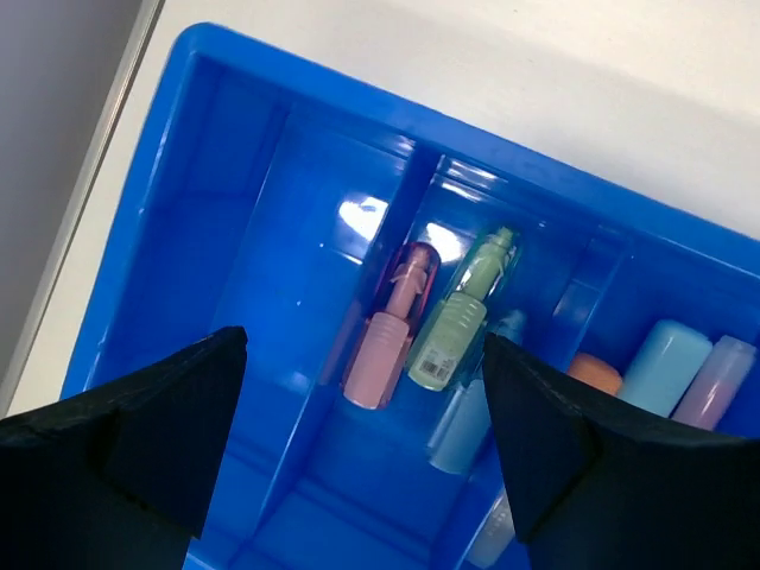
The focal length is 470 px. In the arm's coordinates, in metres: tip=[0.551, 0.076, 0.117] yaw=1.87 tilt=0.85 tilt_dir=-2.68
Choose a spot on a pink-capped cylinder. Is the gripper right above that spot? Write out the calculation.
Pink-capped cylinder: at (373, 374)
Going straight down, the gripper lands at: (397, 316)
Error right in the picture ≈ -0.012 m
Error up in the picture ≈ -0.029 m
Picture right, in the arm's axes = (cos(yaw), sin(yaw)) = (cos(1.87), sin(1.87)) = (-0.295, 0.956)
Picture up, in the arm's axes = (-sin(yaw), cos(yaw)) = (-0.956, -0.295)
Move = error right × picture right + error up × picture up = -0.012 × (-0.295, 0.956) + (-0.029) × (-0.956, -0.295) = (0.031, -0.003) m
New position = tip + move = (0.551, 0.076) + (0.031, -0.003) = (0.582, 0.073) m
Length of the move = √(0.031² + (-0.003)²) = 0.031 m
Lined up (within 0.02 m)? 0.031 ≥ 0.02, so no
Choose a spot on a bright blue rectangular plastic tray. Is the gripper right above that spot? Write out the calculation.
Bright blue rectangular plastic tray: at (283, 175)
Going straight down, the gripper lands at: (397, 316)
Error right in the picture ≈ -0.063 m
Error up in the picture ≈ 0.072 m
Picture right, in the arm's axes = (cos(yaw), sin(yaw)) = (cos(1.87), sin(1.87)) = (-0.295, 0.956)
Picture up, in the arm's axes = (-sin(yaw), cos(yaw)) = (-0.956, -0.295)
Move = error right × picture right + error up × picture up = -0.063 × (-0.295, 0.956) + 0.072 × (-0.956, -0.295) = (-0.050, -0.081) m
New position = tip + move = (0.551, 0.076) + (-0.050, -0.081) = (0.501, -0.005) m
Length of the move = √((-0.050)² + (-0.081)²) = 0.095 m
Lined up (within 0.02 m)? 0.095 ≥ 0.02, so no
